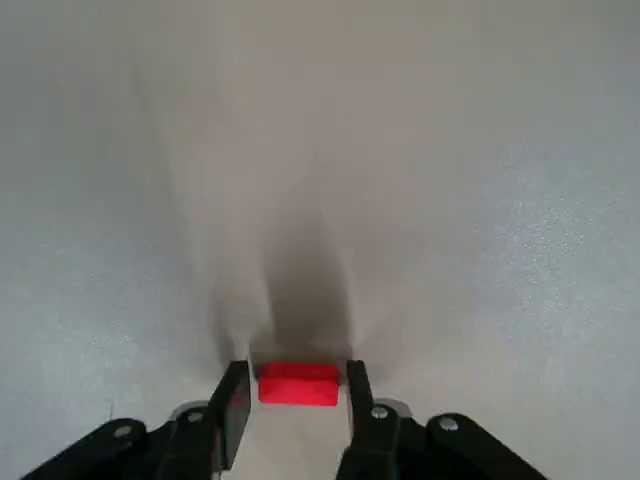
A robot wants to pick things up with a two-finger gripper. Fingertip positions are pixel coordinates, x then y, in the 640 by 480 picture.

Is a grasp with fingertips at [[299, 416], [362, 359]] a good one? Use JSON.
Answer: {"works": true}

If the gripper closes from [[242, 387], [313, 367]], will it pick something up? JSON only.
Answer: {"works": false, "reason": "finger_hits_object"}

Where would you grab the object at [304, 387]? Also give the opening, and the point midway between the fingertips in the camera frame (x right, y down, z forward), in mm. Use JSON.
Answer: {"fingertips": [[299, 340], [300, 416]], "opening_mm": 35, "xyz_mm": [-9, 57, 160]}

